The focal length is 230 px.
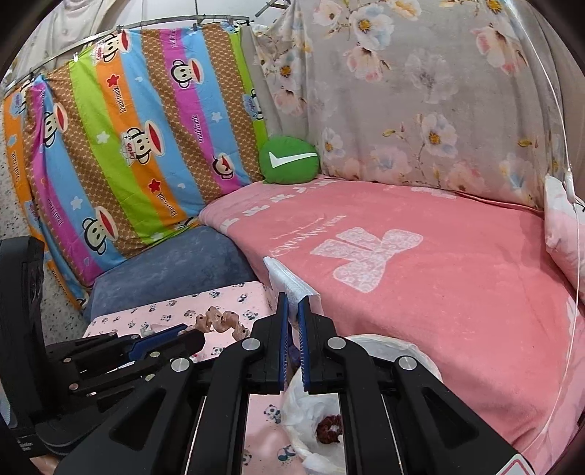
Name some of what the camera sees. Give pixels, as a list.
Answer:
- clear packet (289, 285)

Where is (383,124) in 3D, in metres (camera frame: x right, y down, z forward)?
(0.380, -0.512, 0.806)

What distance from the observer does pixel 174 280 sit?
759 mm

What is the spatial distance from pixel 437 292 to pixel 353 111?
859mm

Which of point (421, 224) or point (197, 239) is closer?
point (421, 224)

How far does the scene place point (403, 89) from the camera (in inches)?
25.17

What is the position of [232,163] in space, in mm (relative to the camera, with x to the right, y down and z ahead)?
(-340, -459, 1168)

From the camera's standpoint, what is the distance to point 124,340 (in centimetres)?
12.7

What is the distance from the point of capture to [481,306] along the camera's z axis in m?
0.305

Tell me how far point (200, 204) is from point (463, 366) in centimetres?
124.8

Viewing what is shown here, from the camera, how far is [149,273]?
78.4cm

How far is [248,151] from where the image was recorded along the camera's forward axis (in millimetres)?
1216

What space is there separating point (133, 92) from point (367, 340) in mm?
1261

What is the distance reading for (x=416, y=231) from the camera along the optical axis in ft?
1.870

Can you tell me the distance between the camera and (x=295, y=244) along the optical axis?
64.5 centimetres

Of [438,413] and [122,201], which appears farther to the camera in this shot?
[122,201]

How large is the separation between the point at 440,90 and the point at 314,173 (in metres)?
0.847

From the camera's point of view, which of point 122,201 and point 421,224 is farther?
point 122,201
